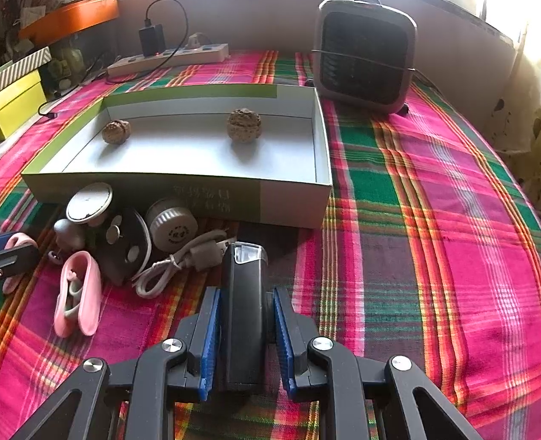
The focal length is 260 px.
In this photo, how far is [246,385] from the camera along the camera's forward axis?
0.081 meters

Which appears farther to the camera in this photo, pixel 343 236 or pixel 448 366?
pixel 343 236

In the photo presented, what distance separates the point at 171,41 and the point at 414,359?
72.9 centimetres

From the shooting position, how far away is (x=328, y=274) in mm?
140

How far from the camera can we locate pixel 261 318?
0.325 feet

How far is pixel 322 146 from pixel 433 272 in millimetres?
110

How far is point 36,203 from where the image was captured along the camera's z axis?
6.77 inches

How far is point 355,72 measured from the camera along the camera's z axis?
24.9cm

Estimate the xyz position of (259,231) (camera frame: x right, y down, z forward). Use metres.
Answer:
(-0.007, 0.007, 0.158)

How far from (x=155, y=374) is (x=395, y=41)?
0.323 metres

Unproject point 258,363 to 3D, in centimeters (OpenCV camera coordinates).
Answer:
(-0.3, 5.3, 8.7)

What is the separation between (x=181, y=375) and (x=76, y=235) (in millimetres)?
119

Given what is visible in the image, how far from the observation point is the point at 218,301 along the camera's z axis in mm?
104

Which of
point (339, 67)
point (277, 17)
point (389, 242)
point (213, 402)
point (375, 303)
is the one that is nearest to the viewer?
point (213, 402)

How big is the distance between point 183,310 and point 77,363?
0.228ft

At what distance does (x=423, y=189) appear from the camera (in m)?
0.193

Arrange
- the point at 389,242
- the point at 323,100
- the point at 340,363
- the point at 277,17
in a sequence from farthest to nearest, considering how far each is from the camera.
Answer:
the point at 277,17 → the point at 323,100 → the point at 389,242 → the point at 340,363

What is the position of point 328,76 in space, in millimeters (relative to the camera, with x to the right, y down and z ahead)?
(71, -166, 266)

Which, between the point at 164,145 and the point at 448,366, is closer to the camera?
the point at 448,366

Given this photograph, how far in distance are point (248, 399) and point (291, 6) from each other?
0.647m

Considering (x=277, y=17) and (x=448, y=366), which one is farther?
(x=277, y=17)

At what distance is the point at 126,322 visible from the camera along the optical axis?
115 millimetres

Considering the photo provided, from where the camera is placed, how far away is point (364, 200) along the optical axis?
7.08 inches
